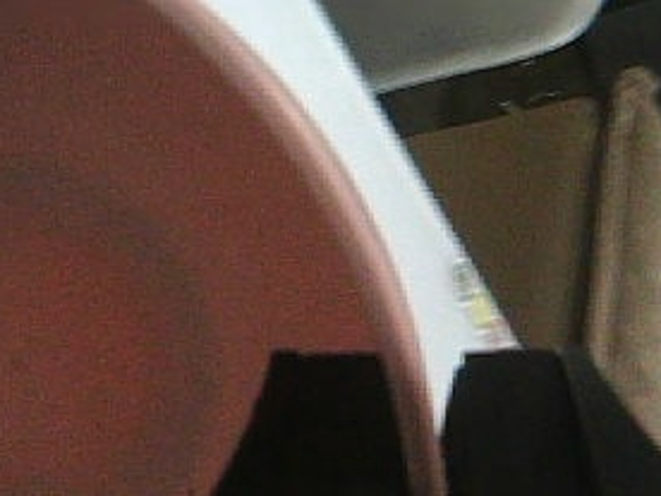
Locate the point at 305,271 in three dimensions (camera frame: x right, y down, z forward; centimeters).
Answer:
(-0.3, 0.3, 14.5)

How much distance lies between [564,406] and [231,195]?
5.8 cm

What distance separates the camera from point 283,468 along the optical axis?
0.096 m

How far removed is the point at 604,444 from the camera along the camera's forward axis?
94 millimetres

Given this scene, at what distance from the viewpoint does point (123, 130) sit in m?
0.150

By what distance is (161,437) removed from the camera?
0.554 feet

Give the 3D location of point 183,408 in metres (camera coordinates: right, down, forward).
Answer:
(-0.020, 0.022, 0.167)

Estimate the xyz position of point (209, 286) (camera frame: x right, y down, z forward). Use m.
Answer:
(-0.016, 0.005, 0.159)

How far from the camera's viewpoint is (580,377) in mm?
105

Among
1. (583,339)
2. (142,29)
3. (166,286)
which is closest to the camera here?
(142,29)

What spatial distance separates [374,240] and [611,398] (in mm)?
26

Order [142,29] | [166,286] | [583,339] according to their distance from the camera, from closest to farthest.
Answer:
[142,29]
[166,286]
[583,339]

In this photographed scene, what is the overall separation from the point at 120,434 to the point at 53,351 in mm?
15

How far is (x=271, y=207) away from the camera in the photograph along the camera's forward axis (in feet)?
0.471

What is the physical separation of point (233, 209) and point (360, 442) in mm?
55

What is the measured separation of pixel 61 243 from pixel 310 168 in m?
0.064

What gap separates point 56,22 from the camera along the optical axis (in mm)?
139

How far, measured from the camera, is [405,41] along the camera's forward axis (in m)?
1.035

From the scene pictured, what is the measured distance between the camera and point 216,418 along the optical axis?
0.538ft

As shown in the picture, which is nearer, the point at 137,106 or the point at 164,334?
the point at 137,106

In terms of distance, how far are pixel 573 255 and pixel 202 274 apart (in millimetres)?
1315
